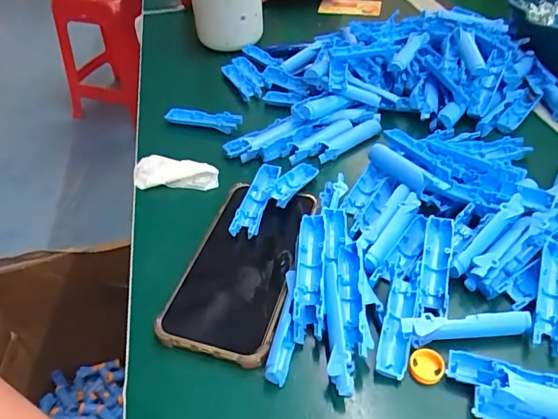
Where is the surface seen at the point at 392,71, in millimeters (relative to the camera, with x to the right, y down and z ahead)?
(122, -148, 491)

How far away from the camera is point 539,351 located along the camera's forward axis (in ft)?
0.919

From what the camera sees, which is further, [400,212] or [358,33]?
[358,33]

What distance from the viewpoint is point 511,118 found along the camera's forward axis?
1.489ft

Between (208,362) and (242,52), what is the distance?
0.414m

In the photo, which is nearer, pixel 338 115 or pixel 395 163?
pixel 395 163

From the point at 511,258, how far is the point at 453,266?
1.63 inches

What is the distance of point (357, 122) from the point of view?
45.4 centimetres

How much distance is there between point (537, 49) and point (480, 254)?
1.097 feet

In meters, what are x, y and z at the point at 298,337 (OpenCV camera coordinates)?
(0.012, 0.078, 0.278)

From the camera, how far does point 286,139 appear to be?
16.63 inches

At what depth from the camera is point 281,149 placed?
0.421m

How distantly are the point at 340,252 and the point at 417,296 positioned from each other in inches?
2.24

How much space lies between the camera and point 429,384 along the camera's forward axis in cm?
26.3

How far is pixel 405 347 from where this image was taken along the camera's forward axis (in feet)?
0.894

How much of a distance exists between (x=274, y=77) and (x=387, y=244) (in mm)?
279

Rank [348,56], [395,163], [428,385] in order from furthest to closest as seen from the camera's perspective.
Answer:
1. [348,56]
2. [395,163]
3. [428,385]

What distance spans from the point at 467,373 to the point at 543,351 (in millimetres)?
58

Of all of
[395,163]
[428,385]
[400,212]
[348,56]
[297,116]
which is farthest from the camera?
[348,56]

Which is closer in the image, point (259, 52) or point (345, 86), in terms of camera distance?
point (345, 86)

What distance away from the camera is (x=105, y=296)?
2.549ft

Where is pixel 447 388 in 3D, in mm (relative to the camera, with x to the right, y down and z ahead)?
(97, 103, 264)

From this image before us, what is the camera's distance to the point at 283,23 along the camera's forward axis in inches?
29.25
